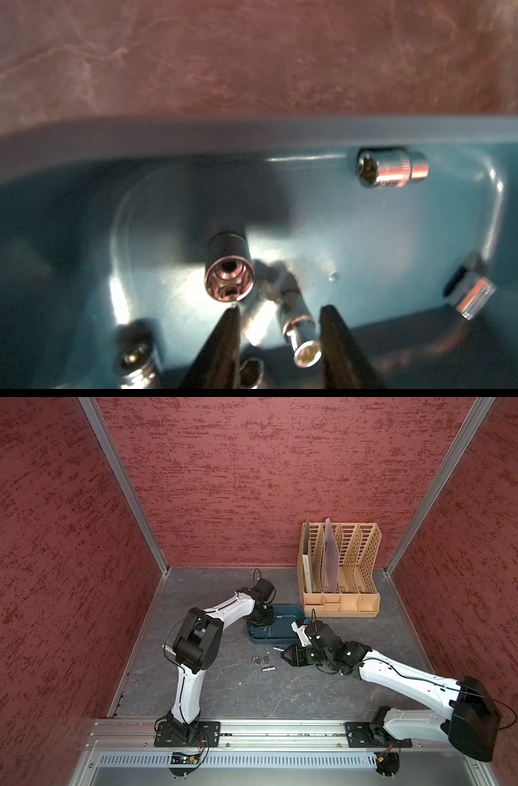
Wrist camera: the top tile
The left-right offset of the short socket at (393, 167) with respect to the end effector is 5cm to the right.
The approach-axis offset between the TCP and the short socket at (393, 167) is 4cm.
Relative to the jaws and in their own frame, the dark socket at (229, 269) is 2cm to the left, 2cm up and 1cm forward.
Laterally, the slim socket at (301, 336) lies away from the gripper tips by 1cm to the right.
